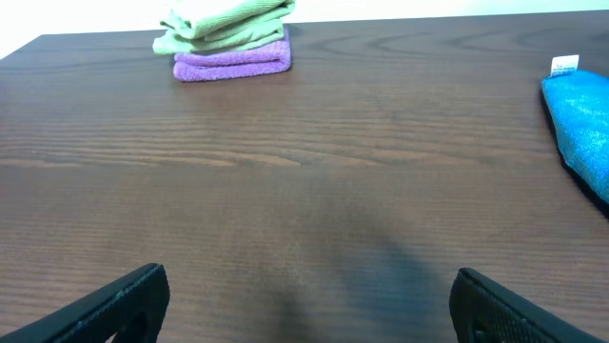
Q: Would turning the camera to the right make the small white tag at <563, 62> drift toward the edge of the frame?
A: No.
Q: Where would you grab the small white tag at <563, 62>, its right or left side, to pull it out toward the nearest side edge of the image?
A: Right.
